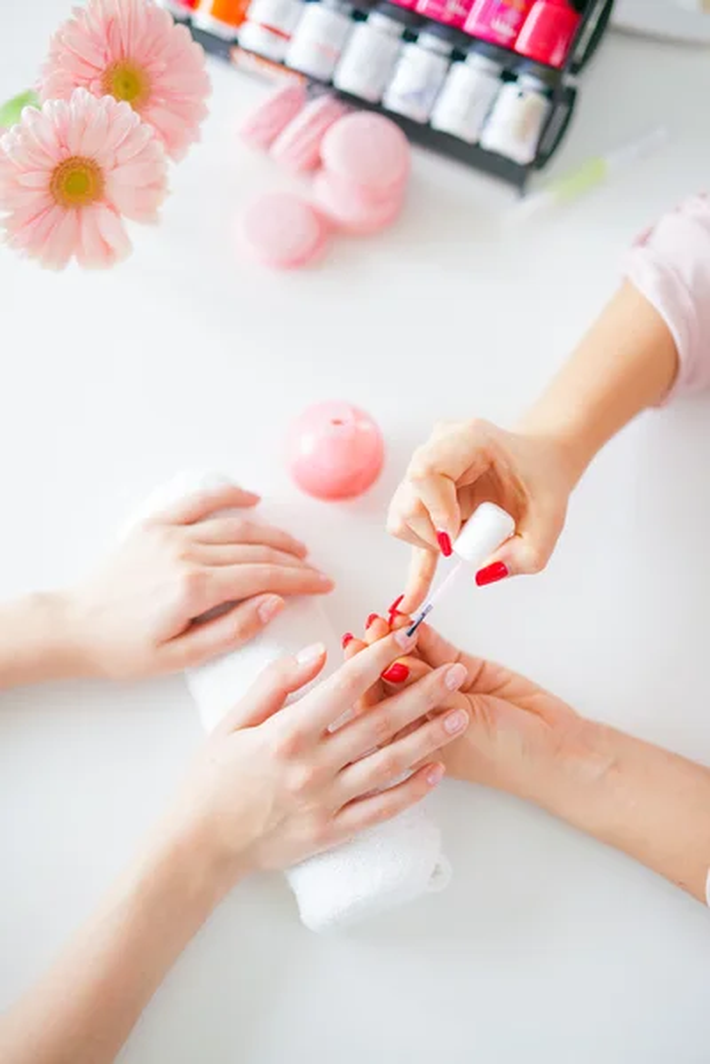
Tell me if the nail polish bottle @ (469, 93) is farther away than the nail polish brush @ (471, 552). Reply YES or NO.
YES
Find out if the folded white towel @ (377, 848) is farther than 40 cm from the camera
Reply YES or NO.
YES
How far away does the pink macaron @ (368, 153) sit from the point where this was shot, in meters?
approximately 0.921 m
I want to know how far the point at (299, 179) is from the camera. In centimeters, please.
approximately 96.9 cm
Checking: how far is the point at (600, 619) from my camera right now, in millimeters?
approximately 881 mm
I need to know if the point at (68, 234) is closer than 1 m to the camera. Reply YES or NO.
YES
